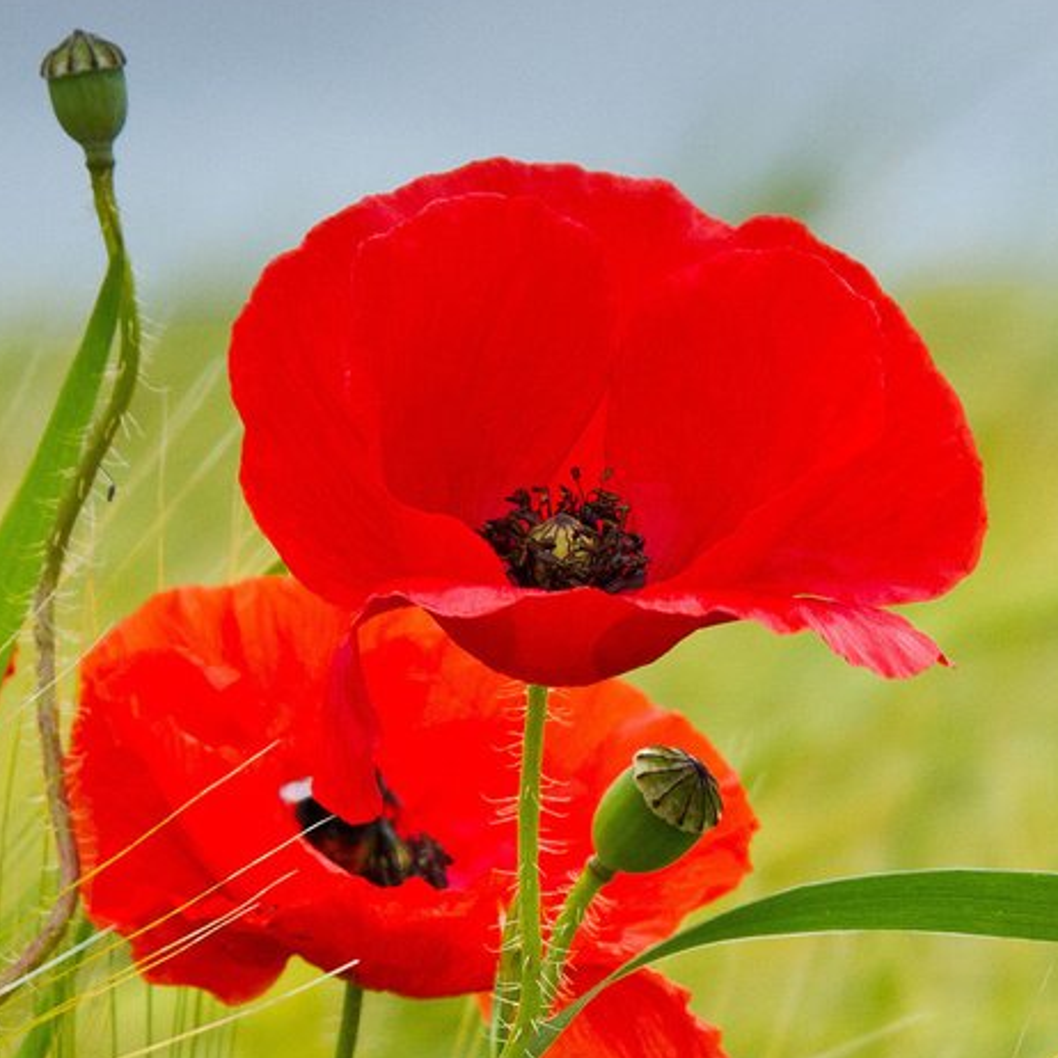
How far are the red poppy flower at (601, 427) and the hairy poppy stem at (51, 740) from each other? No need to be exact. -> They're about 0.06 meters apart.
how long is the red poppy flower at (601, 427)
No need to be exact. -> It comes to about 0.07 meters.
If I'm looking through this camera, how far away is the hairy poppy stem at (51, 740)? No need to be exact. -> 0.38 meters, roughly.
